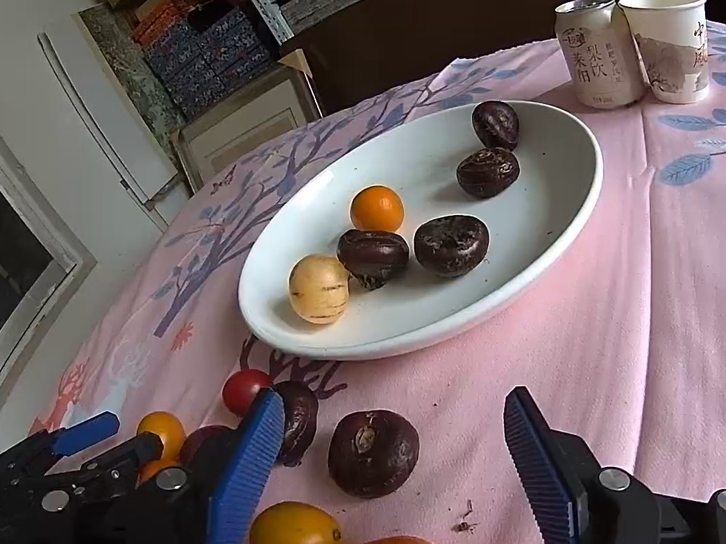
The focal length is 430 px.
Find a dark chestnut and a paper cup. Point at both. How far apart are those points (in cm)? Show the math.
Dark chestnut: at (375, 256), depth ≈ 24.1 cm
Paper cup: at (664, 18), depth ≈ 21.3 cm
Offset in the image plane ≈ 26.5 cm
Depth offset = 24.1 − 21.3 = 2.8 cm
Straight-line distance = √(offset in the image plane² + depth offset²) = √(26.5² + 2.8²) = 26.6 cm
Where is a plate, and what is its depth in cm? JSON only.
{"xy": [541, 212], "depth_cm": 24.5}
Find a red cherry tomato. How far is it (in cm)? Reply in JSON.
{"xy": [244, 384], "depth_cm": 22.9}
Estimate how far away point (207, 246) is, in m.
0.492
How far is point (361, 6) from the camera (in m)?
1.007
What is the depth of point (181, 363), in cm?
32.6
